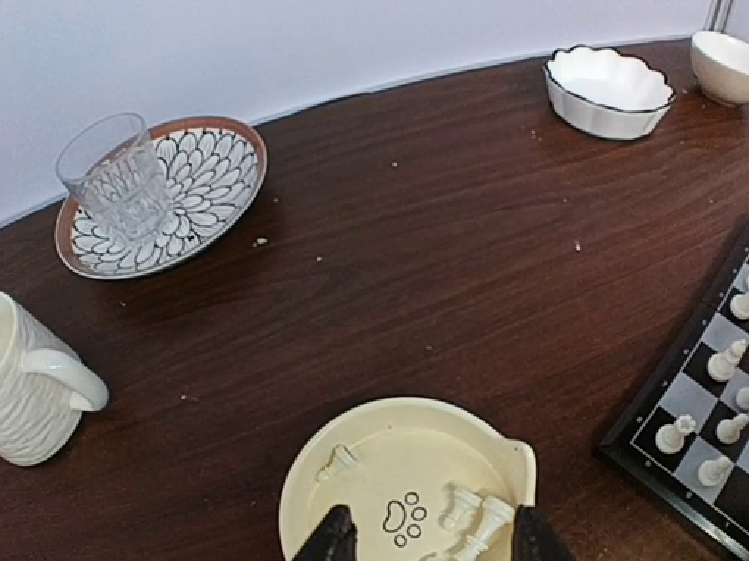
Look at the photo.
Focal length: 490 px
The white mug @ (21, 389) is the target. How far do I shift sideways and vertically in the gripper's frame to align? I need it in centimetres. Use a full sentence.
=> The sideways and vertical offset from the gripper's axis to the white mug @ (21, 389) is 26 cm left and 7 cm down.
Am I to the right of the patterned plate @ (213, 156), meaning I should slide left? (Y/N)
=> Y
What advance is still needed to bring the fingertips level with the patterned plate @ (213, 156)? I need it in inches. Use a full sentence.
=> To be level with the patterned plate @ (213, 156), the gripper must still advance 15 in.
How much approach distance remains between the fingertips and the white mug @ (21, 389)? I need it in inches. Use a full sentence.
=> Measured along the approach axis, the fingertips are short of the white mug @ (21, 389) by 4 in.
